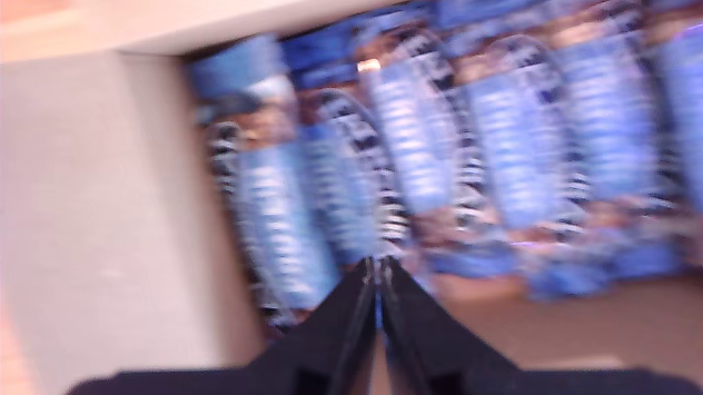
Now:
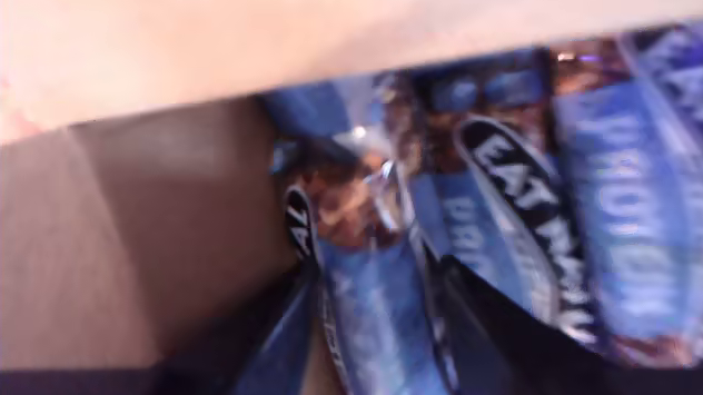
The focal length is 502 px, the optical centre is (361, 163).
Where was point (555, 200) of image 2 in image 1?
[374, 133]
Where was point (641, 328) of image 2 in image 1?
[427, 206]
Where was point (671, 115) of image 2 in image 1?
[421, 77]
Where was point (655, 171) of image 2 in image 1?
[418, 109]
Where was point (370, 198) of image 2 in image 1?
[271, 119]
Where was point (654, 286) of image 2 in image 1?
[429, 176]
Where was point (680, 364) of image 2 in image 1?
[450, 225]
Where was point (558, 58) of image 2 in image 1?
[367, 53]
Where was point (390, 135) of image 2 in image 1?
[280, 86]
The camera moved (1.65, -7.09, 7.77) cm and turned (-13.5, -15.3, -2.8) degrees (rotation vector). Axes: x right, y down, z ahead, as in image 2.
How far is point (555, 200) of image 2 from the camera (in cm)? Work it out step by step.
In image 1: (374, 133)
Lens distortion: small
Without the rotation = (374, 133) rotated by (13.5, 15.3, 2.8) degrees = (521, 10)
Parallax in y = 10 - 200 = -190 px
Pixels from centre = 10 - 163 = -153 px
Depth = (focal length × move down - pixels from centre × move ahead) / parallax = (502 × (-7.09) - (-153) × 7.77) / (-190) = (-3559.18 - (-1188.81)) / (-190) = -2370.37 / (-190) = 12.5 cm
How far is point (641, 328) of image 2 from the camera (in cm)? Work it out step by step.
In image 1: (427, 206)
Lens distortion: small
Without the rotation = (427, 206) rotated by (13.5, 15.3, 2.8) degrees = (574, 92)
Parallax in y = 92 - 328 = -236 px
Pixels from centre = 92 - 163 = -71 px
Depth = (focal length × move down - pixels from centre × move ahead) / parallax = (502 × (-7.09) - (-71) × 7.77) / (-236) = (-3559.18 - (-551.67)) / (-236) = -3007.51 / (-236) = 12.7 cm
